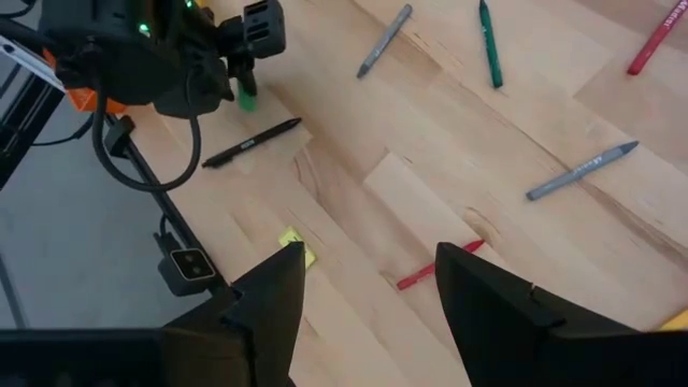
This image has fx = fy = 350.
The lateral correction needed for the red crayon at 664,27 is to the right.
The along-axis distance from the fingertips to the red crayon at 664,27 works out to 20.6 centimeters.
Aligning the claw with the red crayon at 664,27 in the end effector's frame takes 24.4 centimeters to the right and 8.4 centimeters up.
